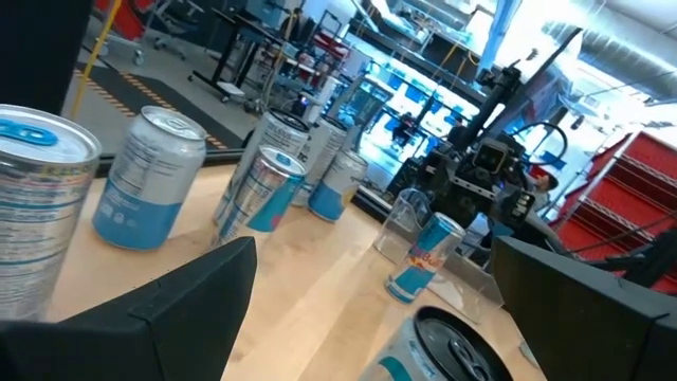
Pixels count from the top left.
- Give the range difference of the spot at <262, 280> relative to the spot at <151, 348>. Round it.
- 0.3 m
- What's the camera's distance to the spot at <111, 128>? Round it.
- 2.4 m
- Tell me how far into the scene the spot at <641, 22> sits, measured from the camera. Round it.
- 3.4 m
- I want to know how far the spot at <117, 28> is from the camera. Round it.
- 3.8 m
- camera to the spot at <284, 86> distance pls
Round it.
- 4.8 m
